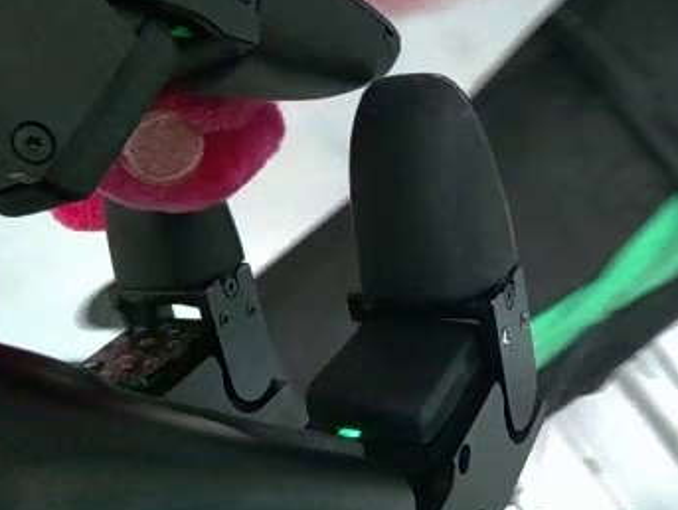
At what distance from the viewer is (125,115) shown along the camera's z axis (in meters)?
0.081

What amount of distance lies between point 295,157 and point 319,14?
1.110ft

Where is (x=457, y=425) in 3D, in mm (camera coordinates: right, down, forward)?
(18, 26, 115)

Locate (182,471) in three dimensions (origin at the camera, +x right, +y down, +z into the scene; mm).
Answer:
(-13, 18, 67)

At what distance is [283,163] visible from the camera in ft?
1.417

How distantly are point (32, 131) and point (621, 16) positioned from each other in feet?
2.198

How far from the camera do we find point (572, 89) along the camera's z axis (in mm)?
671

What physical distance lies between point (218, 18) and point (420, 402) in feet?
0.187

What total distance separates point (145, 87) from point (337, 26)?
1.10 inches

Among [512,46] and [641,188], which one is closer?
[512,46]

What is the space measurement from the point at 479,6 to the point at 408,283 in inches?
13.38

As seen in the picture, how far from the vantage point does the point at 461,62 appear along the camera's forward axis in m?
0.461

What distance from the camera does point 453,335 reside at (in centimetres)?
12.1

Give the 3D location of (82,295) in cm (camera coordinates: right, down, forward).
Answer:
(-13.1, 2.1, 41.9)

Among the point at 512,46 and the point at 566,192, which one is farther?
the point at 566,192

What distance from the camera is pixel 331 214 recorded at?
0.516 m

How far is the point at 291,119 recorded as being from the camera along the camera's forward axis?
403mm

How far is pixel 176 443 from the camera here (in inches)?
2.70

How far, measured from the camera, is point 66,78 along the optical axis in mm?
76

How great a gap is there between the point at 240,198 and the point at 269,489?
0.366 metres
